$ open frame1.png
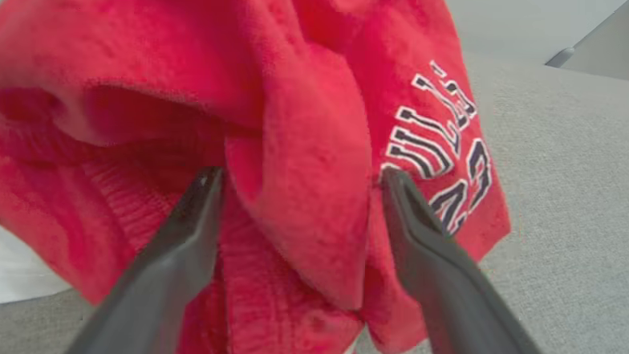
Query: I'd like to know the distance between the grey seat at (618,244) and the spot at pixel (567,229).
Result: ~5.6 cm
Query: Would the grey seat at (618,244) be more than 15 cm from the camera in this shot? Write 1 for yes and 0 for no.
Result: 1
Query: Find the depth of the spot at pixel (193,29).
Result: ~8.3 cm
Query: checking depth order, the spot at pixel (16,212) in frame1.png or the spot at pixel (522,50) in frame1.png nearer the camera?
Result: the spot at pixel (16,212) in frame1.png
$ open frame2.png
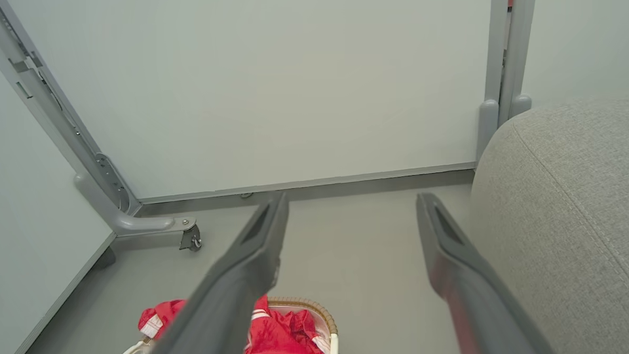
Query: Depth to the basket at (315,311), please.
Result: ~45.6 cm
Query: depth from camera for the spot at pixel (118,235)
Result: ~84.1 cm
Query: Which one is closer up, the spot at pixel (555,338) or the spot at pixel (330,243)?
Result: the spot at pixel (555,338)
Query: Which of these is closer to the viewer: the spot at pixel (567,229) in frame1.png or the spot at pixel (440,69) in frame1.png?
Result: the spot at pixel (440,69) in frame1.png
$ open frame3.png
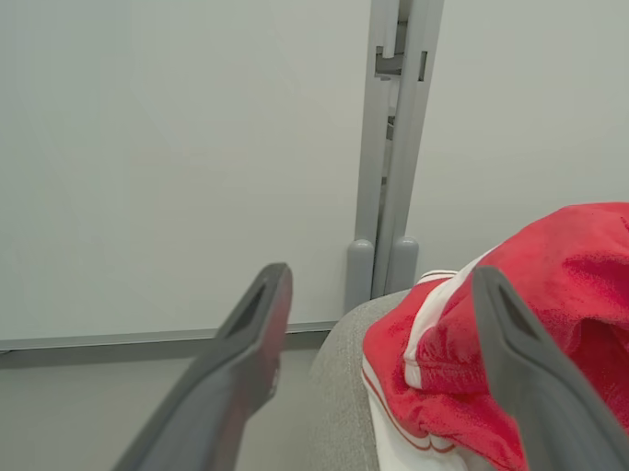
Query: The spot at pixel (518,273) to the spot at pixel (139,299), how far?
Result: ~60.0 cm
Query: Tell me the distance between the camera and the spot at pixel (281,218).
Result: ~63.0 cm
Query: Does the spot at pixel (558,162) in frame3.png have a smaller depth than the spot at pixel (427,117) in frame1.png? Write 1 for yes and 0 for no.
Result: 0
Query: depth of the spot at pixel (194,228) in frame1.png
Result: ~8.5 cm
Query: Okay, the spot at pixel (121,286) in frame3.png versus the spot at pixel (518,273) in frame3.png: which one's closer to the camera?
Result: the spot at pixel (518,273) in frame3.png
